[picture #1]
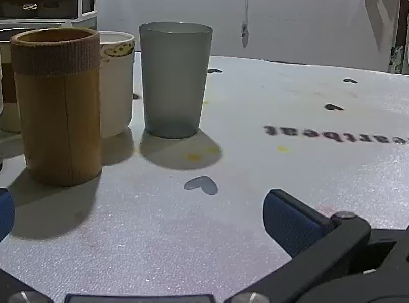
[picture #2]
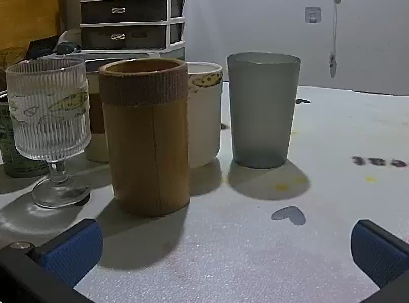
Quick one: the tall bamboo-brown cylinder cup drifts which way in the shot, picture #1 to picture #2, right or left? Right.
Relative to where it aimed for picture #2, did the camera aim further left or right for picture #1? Right.
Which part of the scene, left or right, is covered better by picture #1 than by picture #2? Right.
